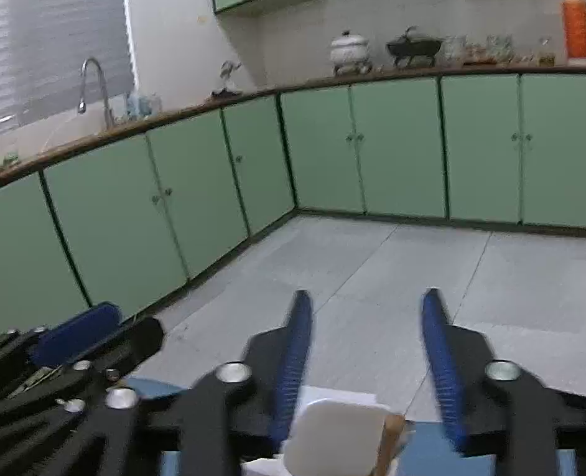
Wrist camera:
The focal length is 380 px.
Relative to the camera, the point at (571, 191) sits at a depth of 1321 mm.
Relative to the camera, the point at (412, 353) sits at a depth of 1105 mm.
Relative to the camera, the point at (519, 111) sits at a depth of 1326 mm.
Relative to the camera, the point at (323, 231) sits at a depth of 2067 mm.
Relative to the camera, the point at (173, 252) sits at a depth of 1640 mm.
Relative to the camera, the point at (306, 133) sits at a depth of 2065 mm.
